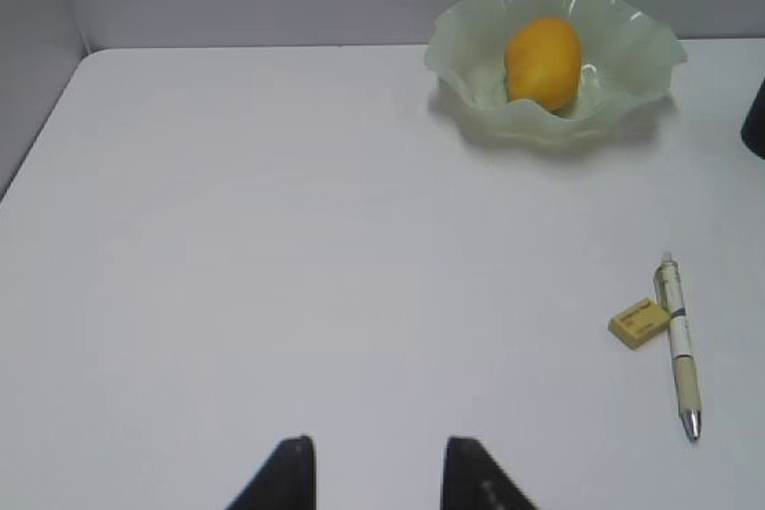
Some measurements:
- From end to end, how long is the eraser?
- 3.4 cm or so.
- Would you mind estimating how wide the eraser is?
- Something like 2.3 cm.
